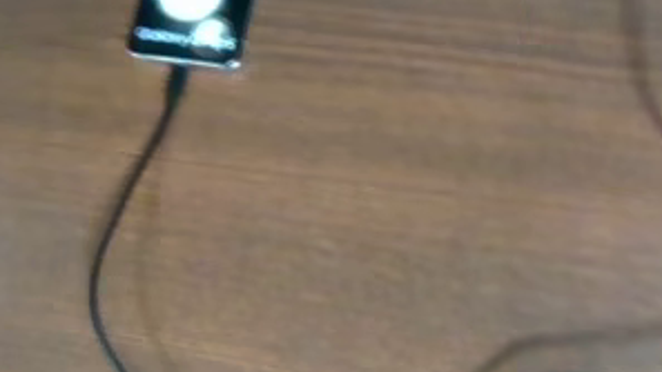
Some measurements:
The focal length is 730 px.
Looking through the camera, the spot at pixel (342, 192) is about 396 mm away.
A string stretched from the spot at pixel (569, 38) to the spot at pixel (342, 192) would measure 151 mm.
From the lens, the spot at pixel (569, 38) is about 414 mm away.
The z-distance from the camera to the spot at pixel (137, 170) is 403 mm.
